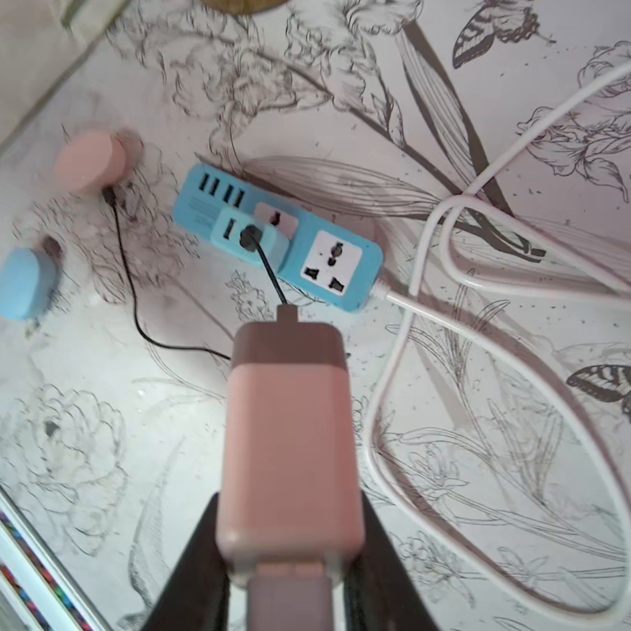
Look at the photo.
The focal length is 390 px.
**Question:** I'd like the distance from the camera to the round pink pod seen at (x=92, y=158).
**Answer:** About 33 cm.

